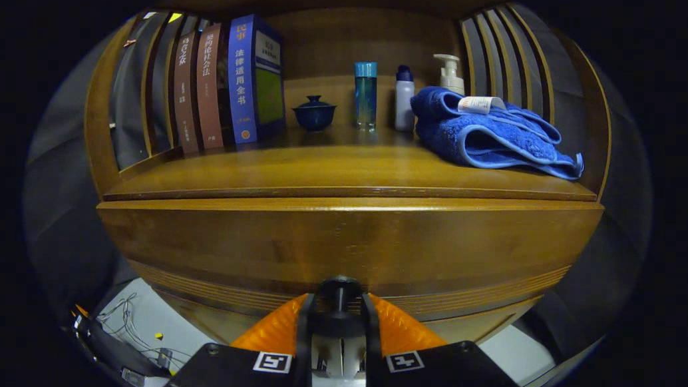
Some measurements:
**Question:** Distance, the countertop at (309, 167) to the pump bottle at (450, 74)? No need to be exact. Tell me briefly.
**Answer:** ~35 centimetres

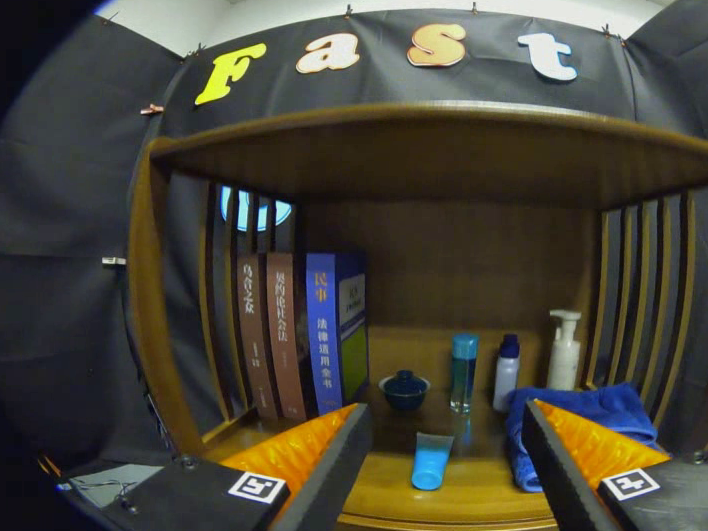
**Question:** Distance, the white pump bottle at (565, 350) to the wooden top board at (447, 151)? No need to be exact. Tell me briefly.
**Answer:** ~37 centimetres

